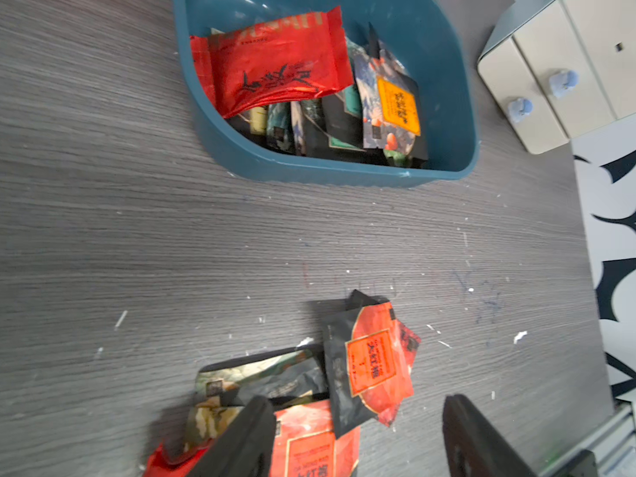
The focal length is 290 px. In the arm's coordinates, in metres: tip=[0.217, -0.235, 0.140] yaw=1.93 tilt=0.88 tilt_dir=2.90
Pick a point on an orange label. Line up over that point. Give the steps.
Orange label: at (369, 349)
Going straight down, the gripper lands at: (248, 369)
Offset right in the picture ~ 0.092 m
Offset up in the picture ~ 0.008 m
Picture right, in the arm's axes = (cos(yaw), sin(yaw)) = (cos(1.93), sin(1.93)) = (-0.352, 0.936)
Picture up, in the arm's axes = (-sin(yaw), cos(yaw)) = (-0.936, -0.352)
Move = offset right * picture right + offset up * picture up = 0.092 * (-0.352, 0.936) + 0.008 * (-0.936, -0.352) = (-0.040, 0.083) m
Target = tip + move = (0.217, -0.235) + (-0.040, 0.083) = (0.177, -0.152) m
Length of the move = sqrt((-0.040)**2 + 0.083**2) = 0.092 m
Lined up already (within 0.02 m)? 0.092 >= 0.02, so no
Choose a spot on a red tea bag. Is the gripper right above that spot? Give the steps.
Red tea bag: at (281, 60)
Going straight down, the gripper lands at: (248, 369)
Offset right in the picture ~ -0.005 m, ignoring height (the point only appears right of the landing spot because of the viewpoint)
Offset up in the picture ~ 0.189 m
Picture right, in the arm's axes = (cos(yaw), sin(yaw)) = (cos(1.93), sin(1.93)) = (-0.352, 0.936)
Picture up, in the arm's axes = (-sin(yaw), cos(yaw)) = (-0.936, -0.352)
Move = offset right * picture right + offset up * picture up = -0.005 * (-0.352, 0.936) + 0.189 * (-0.936, -0.352) = (-0.175, -0.071) m
Target = tip + move = (0.217, -0.235) + (-0.175, -0.071) = (0.042, -0.306) m
Length of the move = sqrt((-0.175)**2 + (-0.071)**2) = 0.189 m
Lined up (within 0.02 m)? 0.189 >= 0.02, so no
